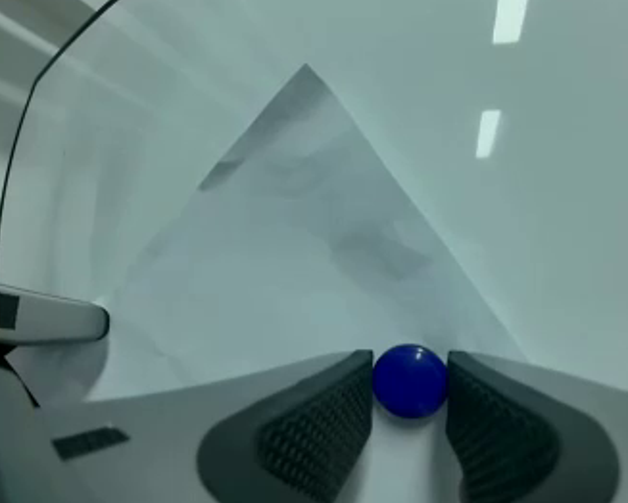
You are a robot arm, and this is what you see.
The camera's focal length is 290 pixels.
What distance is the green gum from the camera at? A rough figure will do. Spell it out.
Green gum not visible
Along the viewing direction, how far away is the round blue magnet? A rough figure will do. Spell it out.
Eleven centimetres
